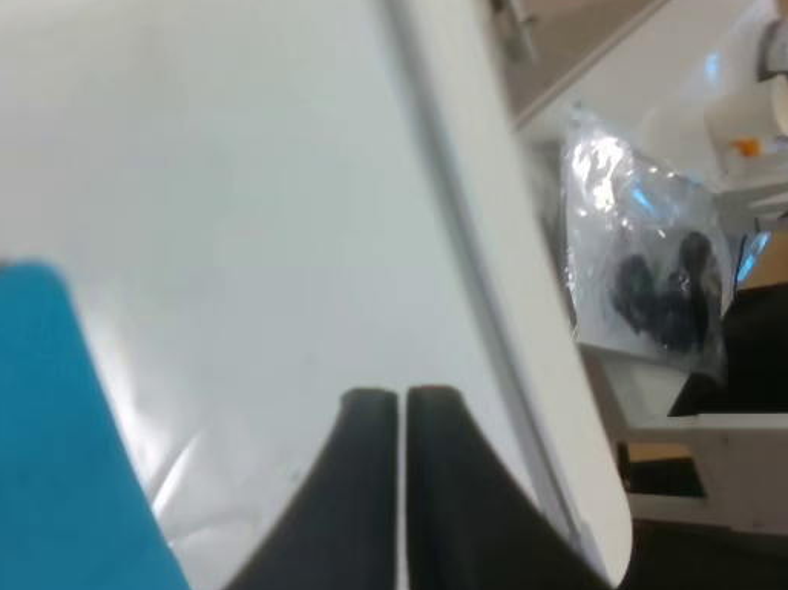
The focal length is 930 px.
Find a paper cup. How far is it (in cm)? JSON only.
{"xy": [762, 112], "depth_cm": 96.3}
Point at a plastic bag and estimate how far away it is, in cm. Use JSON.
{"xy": [647, 253], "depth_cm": 82.5}
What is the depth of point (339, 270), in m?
0.361
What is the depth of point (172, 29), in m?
0.310
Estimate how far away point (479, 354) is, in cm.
43.0
